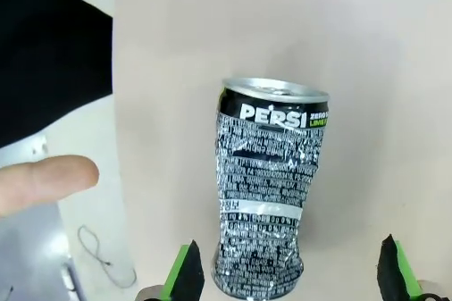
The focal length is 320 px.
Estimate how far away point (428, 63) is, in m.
0.153
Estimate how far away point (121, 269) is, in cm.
143.6
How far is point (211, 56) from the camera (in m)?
0.172
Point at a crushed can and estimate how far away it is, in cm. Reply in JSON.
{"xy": [266, 192], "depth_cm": 14.0}
